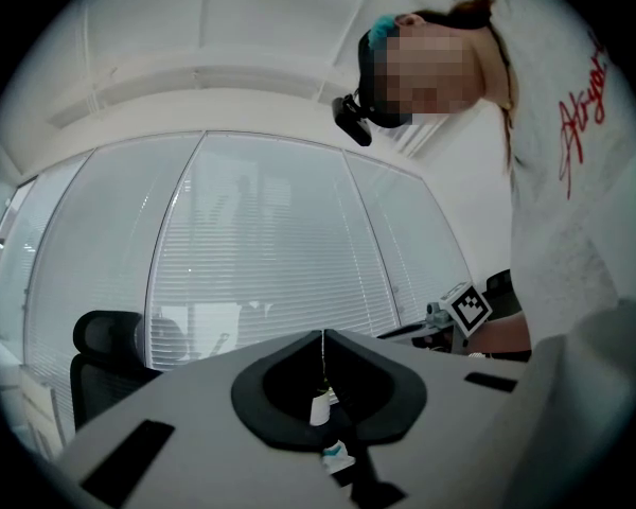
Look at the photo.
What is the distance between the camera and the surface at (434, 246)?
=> The camera is 1.104 m from the surface at (434, 246).
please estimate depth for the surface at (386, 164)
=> Looks like 1.405 m.
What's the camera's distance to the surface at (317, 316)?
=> I'd say 0.635 m.
